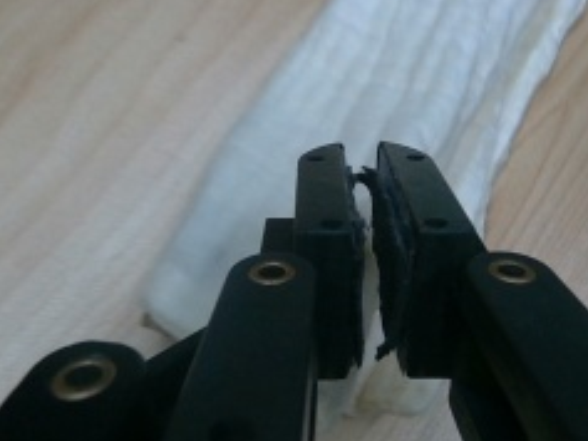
Looking through the camera, the spot at pixel x=68, y=162 is about 6.2 inches away.
The straight-line distance between the spot at pixel x=68, y=162 and the spot at pixel x=112, y=112 is 0.8 inches.
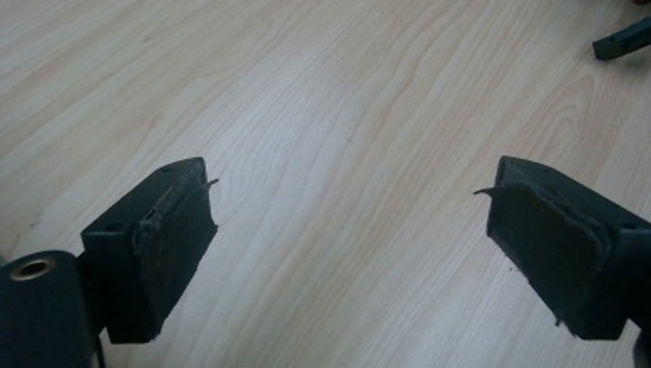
Looking through the camera, the spot at pixel x=245, y=301 is about 8.1 inches away.
The straight-line distance between the spot at pixel x=380, y=340 and the spot at pixel x=211, y=154 is 6.2 inches.
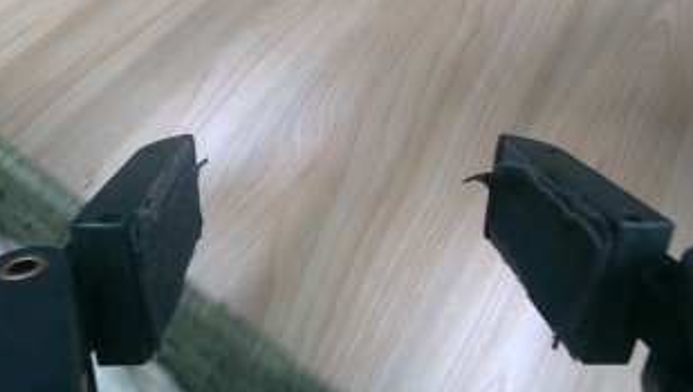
Looking through the camera, the spot at pixel x=546, y=171 is about 3.6 inches away.
The straight-line distance between the spot at pixel x=539, y=131 and the spot at pixel x=7, y=267 is 11.8 inches.
